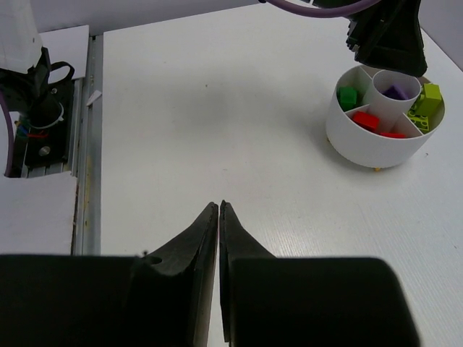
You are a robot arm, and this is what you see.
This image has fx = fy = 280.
### How far is the green lego at x=348, y=94 from my fingertips? No need to be exact. Reply in plain English.
That's about 343 mm.

### For this image, determine the depth of the red lego at x=369, y=122. No need to be exact. Reply in plain English.
383 mm.

### For the next grasp on the red lego at x=369, y=122, shift left or shift right? Reply in plain English.
Should be right.

